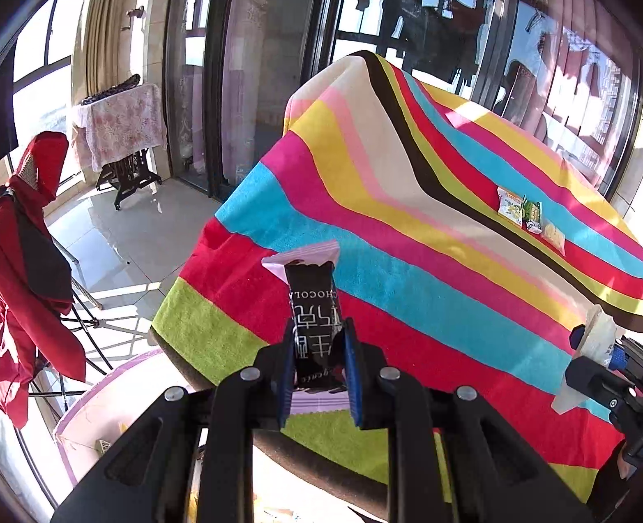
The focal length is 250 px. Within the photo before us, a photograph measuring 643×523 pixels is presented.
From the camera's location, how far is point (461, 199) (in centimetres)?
36.2

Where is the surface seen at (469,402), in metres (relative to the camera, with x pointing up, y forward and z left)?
(-0.043, 0.060, -0.046)

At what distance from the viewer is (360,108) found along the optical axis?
0.804 feet

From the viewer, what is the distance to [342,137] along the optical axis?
0.247 metres

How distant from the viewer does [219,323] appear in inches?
6.12

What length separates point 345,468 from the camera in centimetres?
10.4

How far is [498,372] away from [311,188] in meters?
0.248

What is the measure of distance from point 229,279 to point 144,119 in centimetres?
156.7

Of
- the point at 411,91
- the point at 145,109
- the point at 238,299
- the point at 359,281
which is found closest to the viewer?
the point at 238,299

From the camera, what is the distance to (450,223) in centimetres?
30.2

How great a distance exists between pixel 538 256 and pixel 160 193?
1883 mm

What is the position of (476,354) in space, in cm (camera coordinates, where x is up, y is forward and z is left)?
(-7.4, 16.6, -12.4)

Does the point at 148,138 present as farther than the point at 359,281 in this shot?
Yes

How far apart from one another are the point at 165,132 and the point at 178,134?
0.174 metres

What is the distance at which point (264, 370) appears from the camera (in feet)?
0.272

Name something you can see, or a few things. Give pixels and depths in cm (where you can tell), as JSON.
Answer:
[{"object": "striped table", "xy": [405, 248], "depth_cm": 24.3}, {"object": "pink-rimmed box", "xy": [88, 421]}, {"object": "black chocolate bar packet", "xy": [312, 306], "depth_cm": 10.9}, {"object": "red jacket", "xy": [31, 257]}]

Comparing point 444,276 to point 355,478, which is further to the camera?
point 444,276

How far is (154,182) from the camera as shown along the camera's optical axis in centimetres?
148.2
